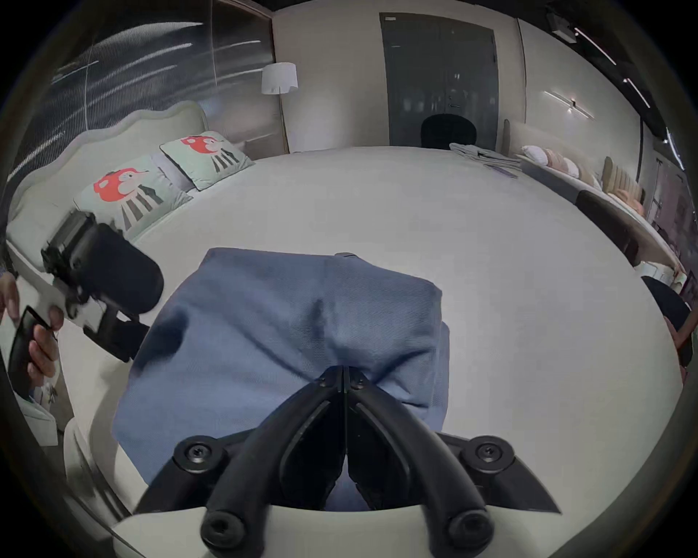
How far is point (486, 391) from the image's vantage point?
105mm

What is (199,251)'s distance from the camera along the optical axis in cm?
27.5

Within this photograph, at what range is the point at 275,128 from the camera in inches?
77.91

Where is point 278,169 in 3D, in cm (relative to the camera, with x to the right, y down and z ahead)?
(-27.0, -42.4, 69.3)

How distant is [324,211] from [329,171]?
0.306m

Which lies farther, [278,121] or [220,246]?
[278,121]

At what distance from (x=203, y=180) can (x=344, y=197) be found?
0.818 m

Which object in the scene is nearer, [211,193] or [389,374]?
[389,374]

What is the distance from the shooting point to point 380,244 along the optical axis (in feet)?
0.771

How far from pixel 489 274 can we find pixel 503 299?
36 millimetres

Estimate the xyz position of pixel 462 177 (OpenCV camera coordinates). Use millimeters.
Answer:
(307, -276, 460)

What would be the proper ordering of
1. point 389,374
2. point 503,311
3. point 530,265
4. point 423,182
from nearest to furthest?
point 389,374
point 503,311
point 530,265
point 423,182

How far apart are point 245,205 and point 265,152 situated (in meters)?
2.111

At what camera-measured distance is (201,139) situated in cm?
73.4

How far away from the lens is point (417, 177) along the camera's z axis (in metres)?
0.447

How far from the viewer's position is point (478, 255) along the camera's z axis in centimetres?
20.8

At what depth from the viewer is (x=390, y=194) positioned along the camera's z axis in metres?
0.357

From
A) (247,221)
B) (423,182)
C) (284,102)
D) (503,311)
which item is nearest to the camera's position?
(503,311)

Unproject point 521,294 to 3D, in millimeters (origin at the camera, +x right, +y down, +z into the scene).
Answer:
(172, 15, 159)

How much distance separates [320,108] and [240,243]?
2.721 meters

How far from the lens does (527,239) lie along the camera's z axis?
22.9 centimetres

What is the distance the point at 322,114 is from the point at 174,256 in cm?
270.0

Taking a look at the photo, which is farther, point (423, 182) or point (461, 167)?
point (461, 167)
